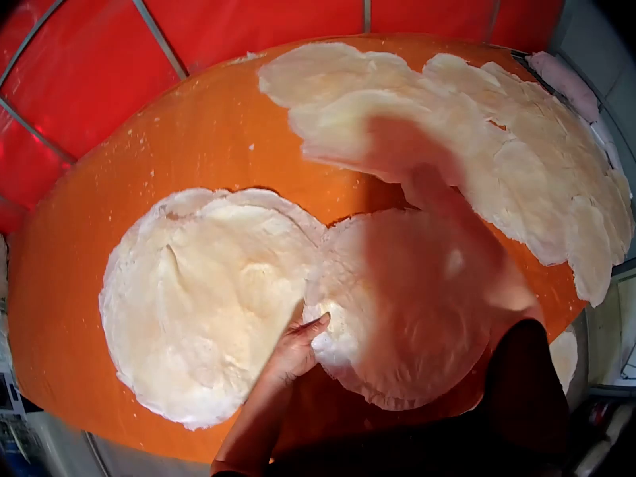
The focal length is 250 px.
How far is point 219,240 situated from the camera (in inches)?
17.65

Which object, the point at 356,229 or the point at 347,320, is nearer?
the point at 347,320

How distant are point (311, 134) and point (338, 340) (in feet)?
1.507

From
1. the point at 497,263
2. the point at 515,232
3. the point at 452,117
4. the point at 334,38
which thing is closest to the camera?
the point at 497,263

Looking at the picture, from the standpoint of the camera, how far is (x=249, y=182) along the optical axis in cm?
52.4

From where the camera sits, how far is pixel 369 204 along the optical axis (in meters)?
0.498

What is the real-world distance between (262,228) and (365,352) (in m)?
0.293

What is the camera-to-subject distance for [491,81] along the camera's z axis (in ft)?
2.129

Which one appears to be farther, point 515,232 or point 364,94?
point 364,94

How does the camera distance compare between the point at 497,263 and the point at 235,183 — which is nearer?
the point at 497,263

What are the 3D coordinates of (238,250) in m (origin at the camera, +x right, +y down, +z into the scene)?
(-0.149, 0.022, 0.442)

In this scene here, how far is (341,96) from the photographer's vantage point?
0.580 metres

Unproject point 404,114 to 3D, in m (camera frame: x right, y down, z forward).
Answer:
(0.223, -0.316, 0.540)

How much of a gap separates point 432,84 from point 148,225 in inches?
35.40

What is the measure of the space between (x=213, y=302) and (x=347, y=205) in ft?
1.072

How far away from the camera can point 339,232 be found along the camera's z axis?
0.449 meters

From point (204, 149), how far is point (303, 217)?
0.341 metres

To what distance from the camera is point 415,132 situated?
51.8 centimetres

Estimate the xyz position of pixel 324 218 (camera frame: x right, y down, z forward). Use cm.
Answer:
(1.3, -4.1, 49.3)

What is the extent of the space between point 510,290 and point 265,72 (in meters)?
0.839

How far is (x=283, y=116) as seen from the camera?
0.591m

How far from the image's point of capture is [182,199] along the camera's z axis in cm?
49.8

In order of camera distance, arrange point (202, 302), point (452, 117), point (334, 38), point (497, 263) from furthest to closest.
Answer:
point (334, 38)
point (452, 117)
point (202, 302)
point (497, 263)
